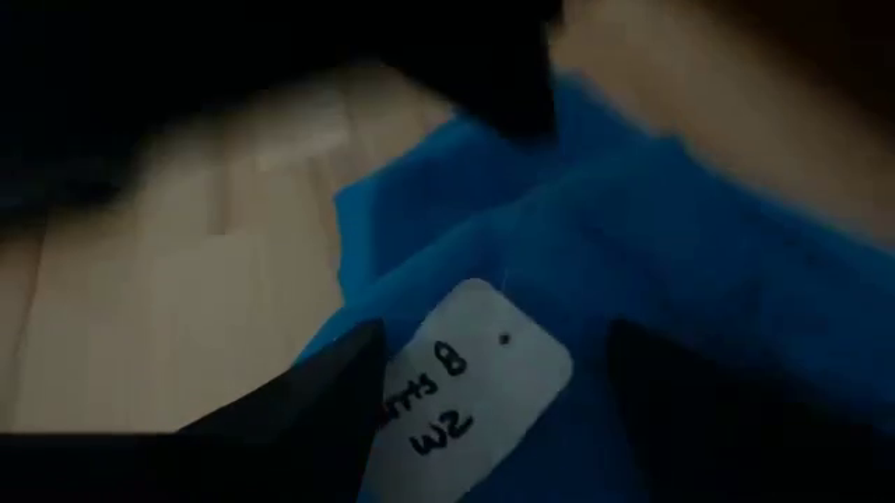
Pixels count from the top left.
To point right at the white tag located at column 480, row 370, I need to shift 0.4 centimeters left and 0.9 centimeters down.
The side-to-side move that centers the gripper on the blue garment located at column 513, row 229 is 0.6 centimeters right.
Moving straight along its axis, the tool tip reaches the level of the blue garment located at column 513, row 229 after 2.2 centimeters.
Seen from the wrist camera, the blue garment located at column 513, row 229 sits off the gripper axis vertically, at 1.9 centimeters up.
